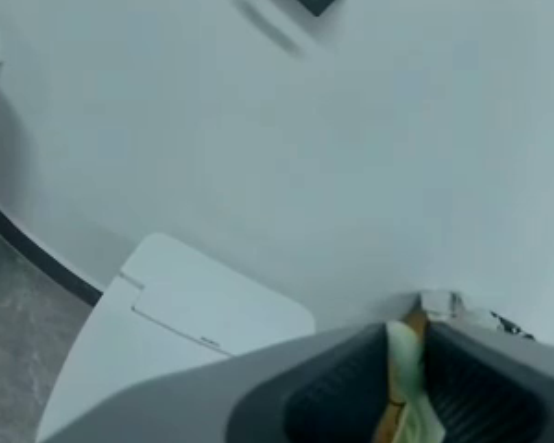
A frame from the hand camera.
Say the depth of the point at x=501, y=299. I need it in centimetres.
75.8 cm.
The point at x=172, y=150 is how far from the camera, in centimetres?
64.3 cm.
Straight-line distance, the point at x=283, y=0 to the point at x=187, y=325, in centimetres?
61.1 cm.
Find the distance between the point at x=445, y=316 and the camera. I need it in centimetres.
67.6 cm.
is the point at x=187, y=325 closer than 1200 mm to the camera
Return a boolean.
True
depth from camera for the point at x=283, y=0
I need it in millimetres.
467 mm.
